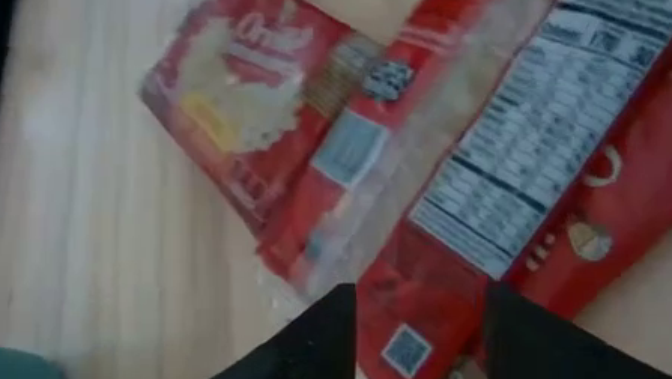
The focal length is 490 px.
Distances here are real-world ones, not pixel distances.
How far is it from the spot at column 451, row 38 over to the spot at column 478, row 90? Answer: 2.6 centimeters
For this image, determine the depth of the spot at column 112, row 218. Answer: 32.3 centimeters
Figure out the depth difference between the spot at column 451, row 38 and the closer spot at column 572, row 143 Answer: 4.1 centimeters
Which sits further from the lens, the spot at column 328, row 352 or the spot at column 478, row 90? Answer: the spot at column 478, row 90
